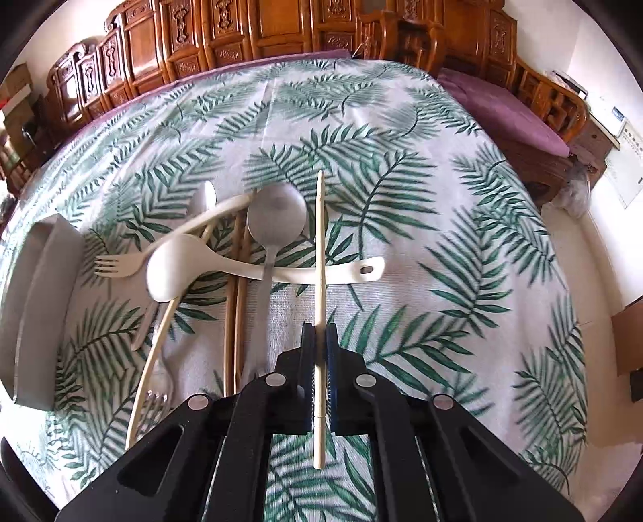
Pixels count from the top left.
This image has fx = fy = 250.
In this photo, of the grey fork at (161,386) and the cream fork at (117,267), the more distant one is the cream fork.
Taking depth into account, the leaf-patterned cloth at (422,241) and the grey fork at (161,386) are 20.8 cm apart.
From the lens, the spot at pixel (218,300) is about 15.3 cm away.
From where the picture was taken, the grey spoon at (276,217) is about 17.2 cm away.
The distance separating the cream spoon at (173,273) and the pale chopstick at (320,249) is roughly 9.7 cm.
Measured from the camera, the spot at pixel (323,148) is 22.0 cm away.
Seen from the camera, the cream spoon at (173,273) lies at a depth of 13.9 cm.
The depth at the pale chopstick at (320,249) is 15.4 cm.
